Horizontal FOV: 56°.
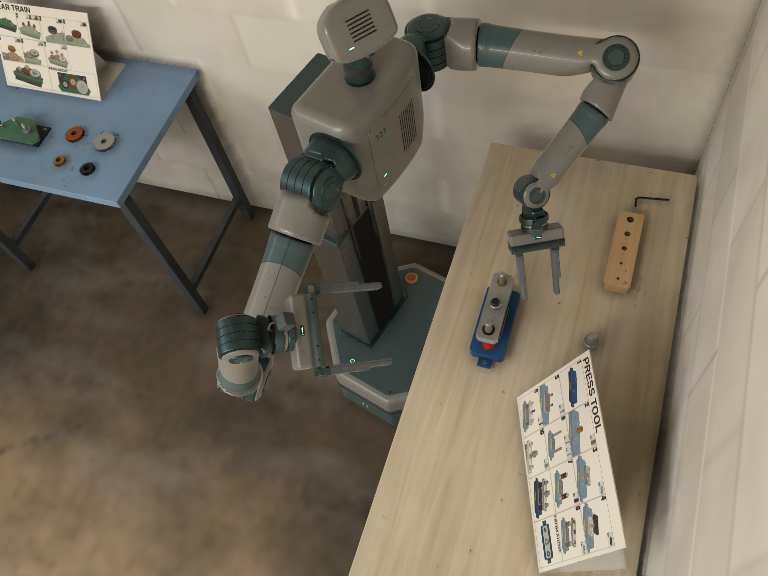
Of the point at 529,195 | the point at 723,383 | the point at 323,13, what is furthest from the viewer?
the point at 529,195

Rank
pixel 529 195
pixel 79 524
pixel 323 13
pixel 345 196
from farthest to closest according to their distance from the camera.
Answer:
pixel 79 524 > pixel 345 196 > pixel 529 195 > pixel 323 13

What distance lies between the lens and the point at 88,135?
2519mm

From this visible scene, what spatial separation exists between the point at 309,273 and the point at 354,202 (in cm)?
113.8

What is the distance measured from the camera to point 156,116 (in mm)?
2523

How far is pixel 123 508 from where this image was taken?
8.907 feet

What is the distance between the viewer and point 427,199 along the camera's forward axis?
113.41 inches

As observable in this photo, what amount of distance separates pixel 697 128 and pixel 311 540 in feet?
6.128

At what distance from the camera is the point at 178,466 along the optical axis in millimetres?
2771

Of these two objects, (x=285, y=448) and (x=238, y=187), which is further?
(x=238, y=187)

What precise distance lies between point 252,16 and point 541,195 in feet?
4.028

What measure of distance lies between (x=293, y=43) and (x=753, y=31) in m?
1.358

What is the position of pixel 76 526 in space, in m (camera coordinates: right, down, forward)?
(-1.156, 0.897, 2.703)

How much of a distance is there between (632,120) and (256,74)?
1290 mm

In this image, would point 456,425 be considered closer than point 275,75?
Yes

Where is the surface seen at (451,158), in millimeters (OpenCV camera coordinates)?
(245, -471, 2612)

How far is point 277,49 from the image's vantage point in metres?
2.414

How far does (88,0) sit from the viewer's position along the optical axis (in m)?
2.507

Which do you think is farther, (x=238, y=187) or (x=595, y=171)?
(x=238, y=187)

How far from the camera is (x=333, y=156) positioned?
150.7 cm

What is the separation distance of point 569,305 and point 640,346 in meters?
0.211

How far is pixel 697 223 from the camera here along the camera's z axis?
1.972 m

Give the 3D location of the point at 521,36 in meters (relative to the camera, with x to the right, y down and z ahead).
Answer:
(0.310, -0.568, 1.623)
